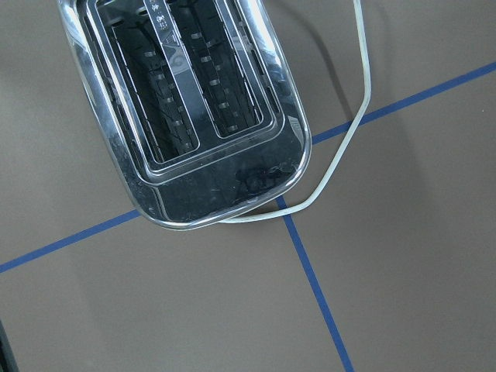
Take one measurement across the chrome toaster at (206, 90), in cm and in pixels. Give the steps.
Physical span ≈ 15.4 cm
Endpoints: (99, 127), (287, 63)
Span in the image = sqrt((287 - 99)^2 + (127 - 63)^2) = 199 px
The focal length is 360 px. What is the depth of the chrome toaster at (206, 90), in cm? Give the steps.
Distance from the camera = focal length * physical span / span in the image = 360 * 15.4 / 199 = 27.9 cm
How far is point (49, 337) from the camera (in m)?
0.469
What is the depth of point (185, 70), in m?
0.277
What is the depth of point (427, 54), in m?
0.446
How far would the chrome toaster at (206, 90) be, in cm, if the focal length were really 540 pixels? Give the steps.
Distance from the camera = focal length * physical span / span in the image = 540 * 15.4 / 199 = 41.8 cm
